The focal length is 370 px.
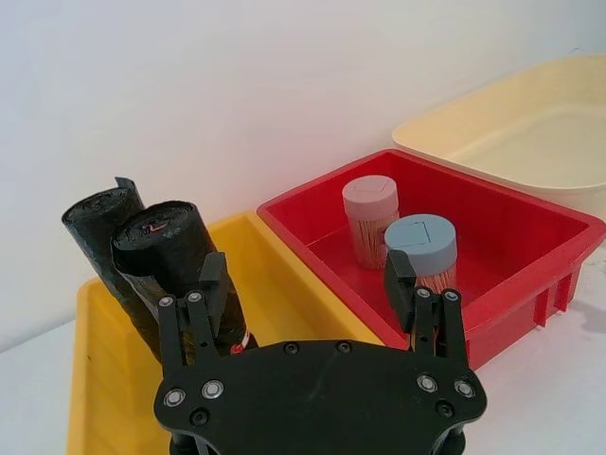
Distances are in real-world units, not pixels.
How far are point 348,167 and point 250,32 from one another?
0.622 ft

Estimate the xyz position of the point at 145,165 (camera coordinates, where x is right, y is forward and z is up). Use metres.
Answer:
(-0.168, 0.399, 0.068)

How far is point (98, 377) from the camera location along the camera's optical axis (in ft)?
0.959

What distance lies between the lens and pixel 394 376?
0.355 ft

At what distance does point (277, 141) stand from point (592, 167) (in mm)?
406

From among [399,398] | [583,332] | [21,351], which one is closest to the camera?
[399,398]

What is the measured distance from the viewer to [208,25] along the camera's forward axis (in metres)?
0.379

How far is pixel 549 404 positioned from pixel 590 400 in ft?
0.090

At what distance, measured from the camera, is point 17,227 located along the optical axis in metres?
0.374

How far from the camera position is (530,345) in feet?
0.963

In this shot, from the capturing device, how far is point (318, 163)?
0.499 meters

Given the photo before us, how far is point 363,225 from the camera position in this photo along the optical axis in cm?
36.2

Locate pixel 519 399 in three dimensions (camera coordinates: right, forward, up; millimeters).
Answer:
(153, 259, -120)

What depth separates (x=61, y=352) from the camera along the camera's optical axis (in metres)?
0.401

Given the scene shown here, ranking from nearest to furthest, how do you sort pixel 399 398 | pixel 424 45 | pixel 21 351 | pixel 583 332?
pixel 399 398
pixel 583 332
pixel 21 351
pixel 424 45

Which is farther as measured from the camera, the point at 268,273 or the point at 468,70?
the point at 468,70

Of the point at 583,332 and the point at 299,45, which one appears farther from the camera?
the point at 299,45

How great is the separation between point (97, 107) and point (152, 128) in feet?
0.176

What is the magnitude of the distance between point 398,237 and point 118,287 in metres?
0.211

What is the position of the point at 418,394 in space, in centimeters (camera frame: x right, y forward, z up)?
(3.2, 10.3, -4.6)

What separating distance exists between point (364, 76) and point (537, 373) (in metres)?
0.389

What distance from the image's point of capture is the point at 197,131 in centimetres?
40.8
